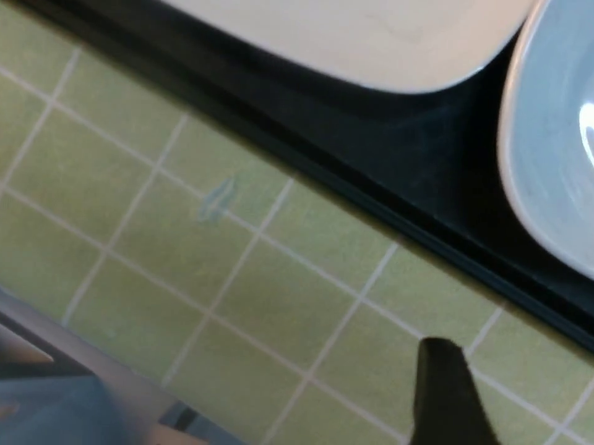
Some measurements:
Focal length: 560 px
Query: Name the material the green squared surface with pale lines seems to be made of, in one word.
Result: Tile
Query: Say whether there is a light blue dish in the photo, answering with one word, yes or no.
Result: Yes
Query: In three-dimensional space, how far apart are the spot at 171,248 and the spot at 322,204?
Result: 0.063 meters
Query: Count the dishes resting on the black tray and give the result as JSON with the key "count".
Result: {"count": 2}
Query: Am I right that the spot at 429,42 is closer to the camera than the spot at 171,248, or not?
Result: Yes
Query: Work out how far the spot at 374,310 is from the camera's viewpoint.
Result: 0.219 meters
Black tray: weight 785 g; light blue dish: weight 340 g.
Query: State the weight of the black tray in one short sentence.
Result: The black tray weighs 785 g.
